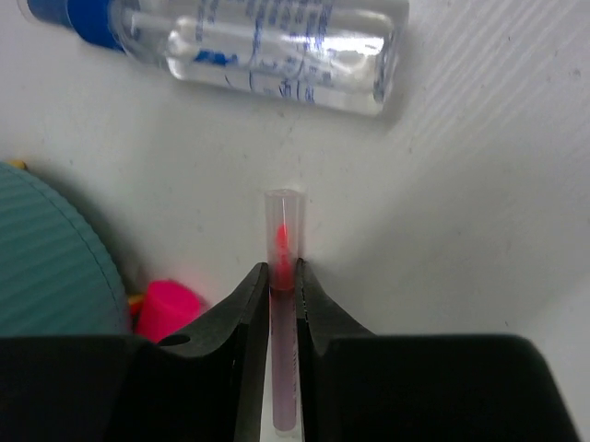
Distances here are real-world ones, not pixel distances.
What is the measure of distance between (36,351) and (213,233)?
12.6 cm

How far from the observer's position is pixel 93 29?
0.387 feet

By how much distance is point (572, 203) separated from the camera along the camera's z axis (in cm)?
11.5

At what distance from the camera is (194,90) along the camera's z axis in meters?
0.140

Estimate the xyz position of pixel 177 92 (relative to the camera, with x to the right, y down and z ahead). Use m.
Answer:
(-0.047, -0.051, 0.142)

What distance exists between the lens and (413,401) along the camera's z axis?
3.0cm

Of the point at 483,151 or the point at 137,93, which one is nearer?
the point at 483,151

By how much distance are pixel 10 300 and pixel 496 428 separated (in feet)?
0.460

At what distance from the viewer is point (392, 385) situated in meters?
0.031

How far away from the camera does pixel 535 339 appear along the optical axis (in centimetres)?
13.2

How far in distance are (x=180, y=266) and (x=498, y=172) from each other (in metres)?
0.136

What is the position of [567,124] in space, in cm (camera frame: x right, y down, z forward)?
(8.2, -3.0, 10.9)

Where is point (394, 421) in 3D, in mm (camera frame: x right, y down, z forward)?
(8, 16, 29)

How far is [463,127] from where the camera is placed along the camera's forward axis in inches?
4.61

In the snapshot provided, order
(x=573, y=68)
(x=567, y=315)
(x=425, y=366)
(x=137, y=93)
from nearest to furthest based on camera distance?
(x=425, y=366)
(x=573, y=68)
(x=567, y=315)
(x=137, y=93)

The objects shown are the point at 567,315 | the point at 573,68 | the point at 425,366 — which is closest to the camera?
the point at 425,366

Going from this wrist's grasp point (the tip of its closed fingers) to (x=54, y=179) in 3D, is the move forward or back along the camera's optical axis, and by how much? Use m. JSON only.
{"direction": "forward", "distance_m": 0.026}

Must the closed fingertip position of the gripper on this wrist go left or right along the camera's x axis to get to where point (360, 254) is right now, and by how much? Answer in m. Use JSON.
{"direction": "right", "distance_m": 0.030}

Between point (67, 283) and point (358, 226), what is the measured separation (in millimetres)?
112

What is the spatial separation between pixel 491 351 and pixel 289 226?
0.116 meters

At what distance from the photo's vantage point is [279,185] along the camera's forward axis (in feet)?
0.466

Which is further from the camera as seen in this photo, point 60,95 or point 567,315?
point 60,95

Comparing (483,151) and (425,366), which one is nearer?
(425,366)

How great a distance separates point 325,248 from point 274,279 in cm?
2.5

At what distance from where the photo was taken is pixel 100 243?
15.9 cm

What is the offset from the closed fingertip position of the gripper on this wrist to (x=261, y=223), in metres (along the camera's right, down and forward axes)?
(-0.009, -0.019, 0.001)

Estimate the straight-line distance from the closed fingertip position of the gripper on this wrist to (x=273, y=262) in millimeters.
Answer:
6
